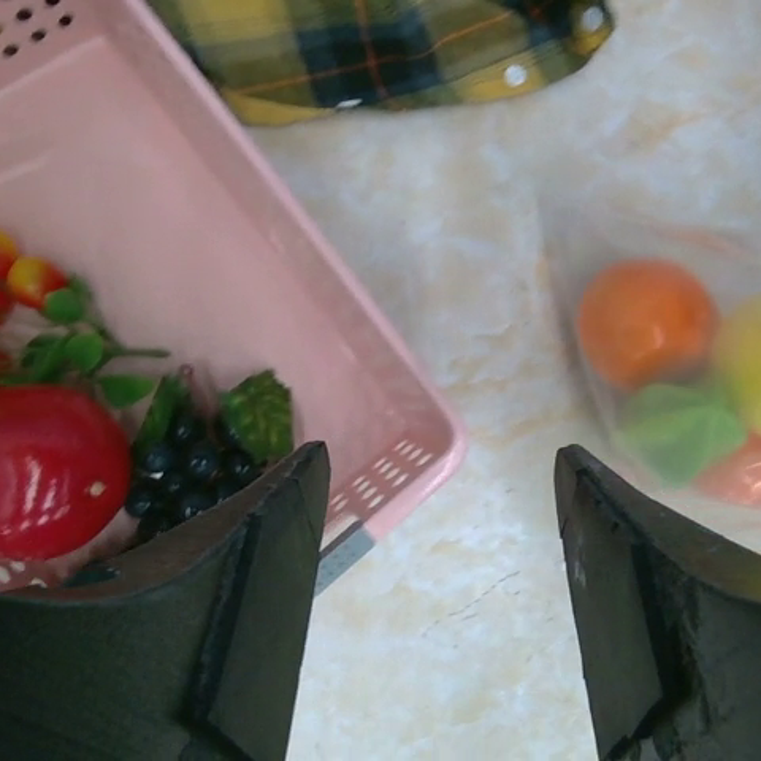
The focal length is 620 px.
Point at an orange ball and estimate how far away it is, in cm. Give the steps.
Location: (647, 313)
Edges: (581, 339), (710, 300)
Span in the image = sqrt((710 - 581)^2 + (339 - 300)^2) = 135 px
Physical span ≈ 7.1 cm
Depth = focal length * physical span / span in the image = 620 * 7.1 / 135 = 32.6 cm
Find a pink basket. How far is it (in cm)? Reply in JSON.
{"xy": [76, 135], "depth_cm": 31.6}
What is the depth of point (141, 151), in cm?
32.5
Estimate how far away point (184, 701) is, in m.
0.070
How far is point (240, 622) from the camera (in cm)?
8.8
